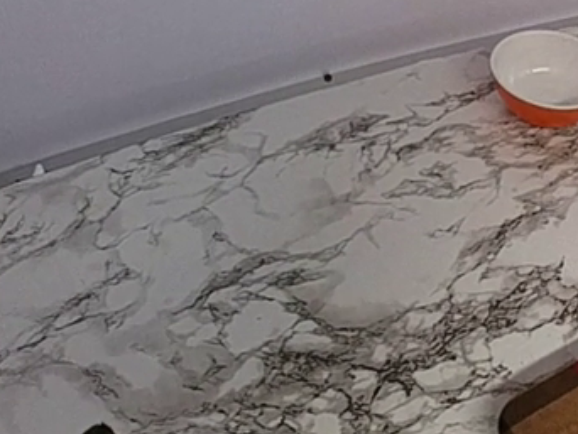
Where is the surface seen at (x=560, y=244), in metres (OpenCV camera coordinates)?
(0.220, 0.025, 0.430)

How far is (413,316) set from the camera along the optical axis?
42.1cm

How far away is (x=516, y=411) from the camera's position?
1.092 ft

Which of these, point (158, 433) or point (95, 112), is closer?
point (158, 433)

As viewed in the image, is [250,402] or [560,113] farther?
[560,113]

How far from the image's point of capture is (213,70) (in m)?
0.591

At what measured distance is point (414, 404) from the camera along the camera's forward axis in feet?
1.247

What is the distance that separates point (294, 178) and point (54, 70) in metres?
0.275

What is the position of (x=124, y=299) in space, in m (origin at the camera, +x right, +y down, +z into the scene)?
(-0.142, 0.072, 0.477)

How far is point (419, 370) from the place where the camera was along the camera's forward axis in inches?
15.51

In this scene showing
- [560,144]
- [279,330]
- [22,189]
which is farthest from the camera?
[22,189]

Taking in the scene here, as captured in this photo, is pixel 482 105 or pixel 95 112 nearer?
pixel 482 105

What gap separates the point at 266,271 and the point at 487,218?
0.189 m

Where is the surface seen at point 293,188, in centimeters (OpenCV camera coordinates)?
(0.4, -2.6, 51.7)

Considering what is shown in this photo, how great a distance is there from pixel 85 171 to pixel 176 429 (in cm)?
30.1

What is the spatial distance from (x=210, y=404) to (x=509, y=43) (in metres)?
0.423

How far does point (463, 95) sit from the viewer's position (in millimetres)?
551

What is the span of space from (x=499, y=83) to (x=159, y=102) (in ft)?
1.163

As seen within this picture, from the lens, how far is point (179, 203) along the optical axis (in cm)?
53.0

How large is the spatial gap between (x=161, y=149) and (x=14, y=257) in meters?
0.188

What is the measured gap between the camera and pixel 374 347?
412mm

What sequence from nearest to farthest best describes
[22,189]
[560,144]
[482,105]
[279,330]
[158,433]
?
[158,433], [279,330], [560,144], [482,105], [22,189]

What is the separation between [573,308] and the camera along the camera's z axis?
0.395 meters
